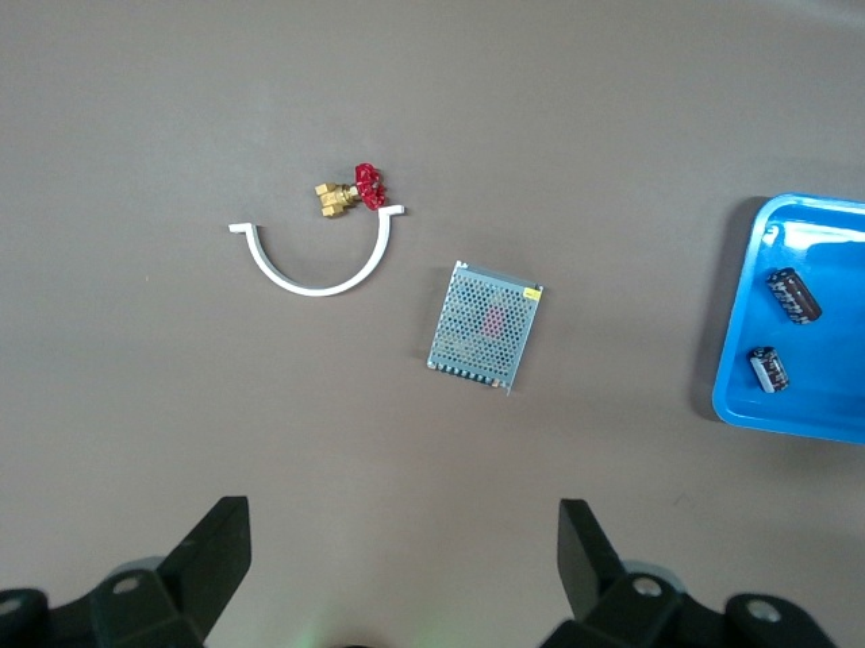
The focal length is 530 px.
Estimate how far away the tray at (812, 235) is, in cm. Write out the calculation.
Actual size ≈ 26.4 cm
Edge pixels: (786, 432), (816, 197)
Size in the image = √((816 − 786)² + (432 − 197)²) = 237 px
Depth = focal length × actual size ÷ size in the image = 530 × 26.4 ÷ 237 = 59.0 cm
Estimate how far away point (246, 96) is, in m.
0.587
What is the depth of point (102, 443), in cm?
66.2
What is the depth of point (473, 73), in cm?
57.3
